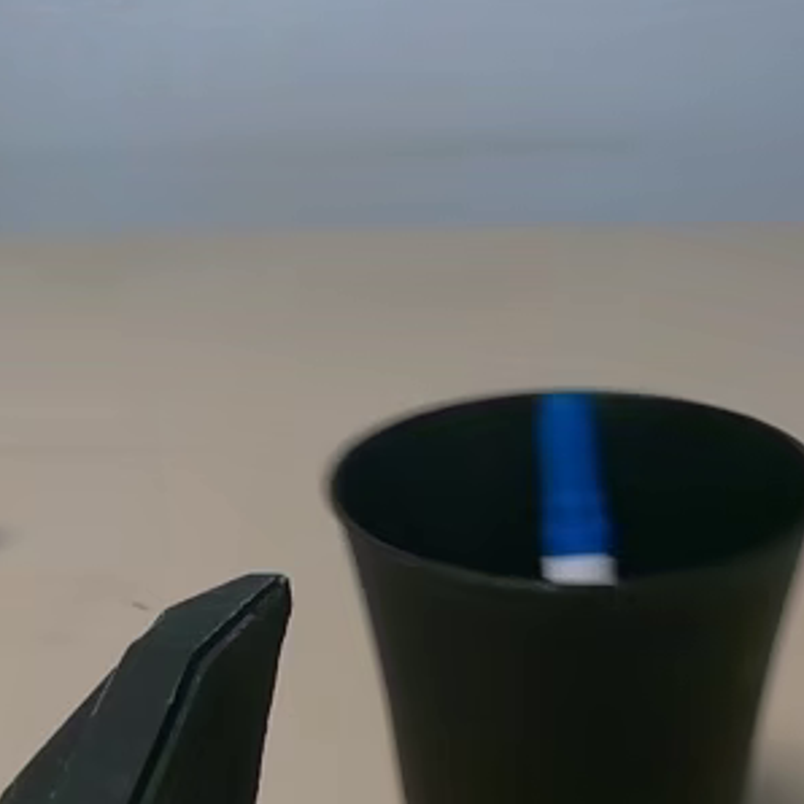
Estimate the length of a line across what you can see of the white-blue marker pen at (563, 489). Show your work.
Actual size ≈ 1.3 cm
Edges: (540, 491), (605, 488)
Size in pixels = √((605 − 540)² + (491 − 488)²) = 65 px
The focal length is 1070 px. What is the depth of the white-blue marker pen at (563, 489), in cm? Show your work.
Distance = focal length × actual size ÷ size in pixels = 1070 × 1.3 ÷ 65 = 21.4 cm
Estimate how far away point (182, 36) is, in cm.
133.4
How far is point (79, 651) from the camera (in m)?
0.35
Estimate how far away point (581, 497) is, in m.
0.21
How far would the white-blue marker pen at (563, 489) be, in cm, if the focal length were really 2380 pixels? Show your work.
Distance = focal length × actual size ÷ size in pixels = 2380 × 1.3 ÷ 65 = 47.6 cm
